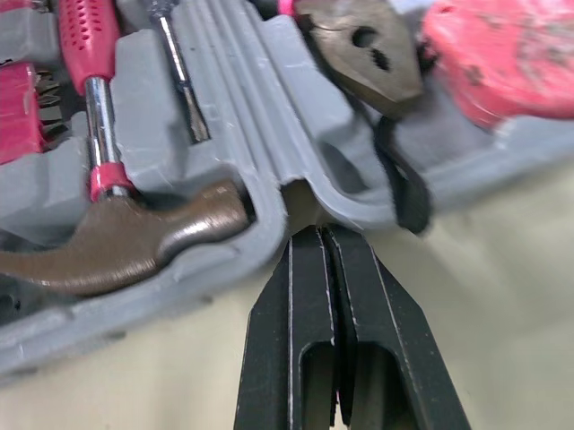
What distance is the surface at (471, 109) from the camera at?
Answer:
roughly 99 mm
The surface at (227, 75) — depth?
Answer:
roughly 112 mm
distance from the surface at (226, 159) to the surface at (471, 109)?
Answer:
roughly 72 mm
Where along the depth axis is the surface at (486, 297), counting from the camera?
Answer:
roughly 96 mm
